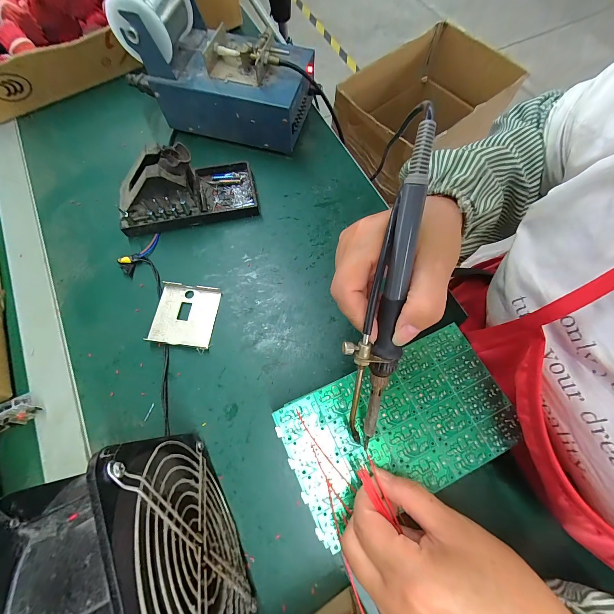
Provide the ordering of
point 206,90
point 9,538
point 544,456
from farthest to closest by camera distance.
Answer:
point 206,90 > point 544,456 > point 9,538

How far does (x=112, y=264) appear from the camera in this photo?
0.34 metres

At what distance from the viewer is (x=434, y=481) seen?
21.8cm

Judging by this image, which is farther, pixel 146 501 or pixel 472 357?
pixel 472 357

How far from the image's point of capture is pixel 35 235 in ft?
1.19

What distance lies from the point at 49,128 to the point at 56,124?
11 millimetres

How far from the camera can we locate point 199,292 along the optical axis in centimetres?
33.0

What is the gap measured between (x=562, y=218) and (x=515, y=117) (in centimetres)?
14.7

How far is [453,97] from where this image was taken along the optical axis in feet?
3.53

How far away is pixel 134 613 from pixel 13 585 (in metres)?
0.06

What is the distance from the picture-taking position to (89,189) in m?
0.40

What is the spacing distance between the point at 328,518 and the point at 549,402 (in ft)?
0.61

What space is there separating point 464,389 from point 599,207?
0.505ft

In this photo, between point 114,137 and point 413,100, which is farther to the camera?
point 413,100

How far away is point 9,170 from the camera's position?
39.9 cm

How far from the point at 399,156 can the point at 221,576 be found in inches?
31.07

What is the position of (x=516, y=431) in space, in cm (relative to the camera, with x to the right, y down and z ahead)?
(16.4, 9.8, 22.9)

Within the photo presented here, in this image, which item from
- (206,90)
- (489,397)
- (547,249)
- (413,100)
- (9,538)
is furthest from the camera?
(413,100)

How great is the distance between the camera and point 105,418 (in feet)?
0.94

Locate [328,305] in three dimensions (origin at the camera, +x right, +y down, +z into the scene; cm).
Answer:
(2.4, -0.1, 32.7)

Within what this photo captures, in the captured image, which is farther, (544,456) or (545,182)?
(545,182)

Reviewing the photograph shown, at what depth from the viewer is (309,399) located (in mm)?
238

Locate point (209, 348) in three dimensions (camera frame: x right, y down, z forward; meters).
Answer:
(-0.103, 0.044, 0.308)
